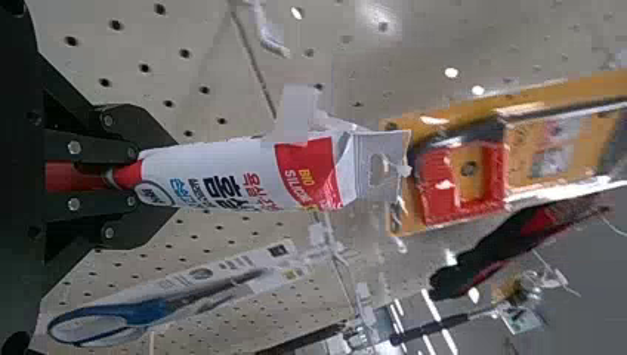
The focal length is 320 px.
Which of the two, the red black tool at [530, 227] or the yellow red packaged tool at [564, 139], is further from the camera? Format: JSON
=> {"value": "red black tool"}
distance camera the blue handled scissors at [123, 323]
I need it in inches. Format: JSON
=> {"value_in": 10.0}
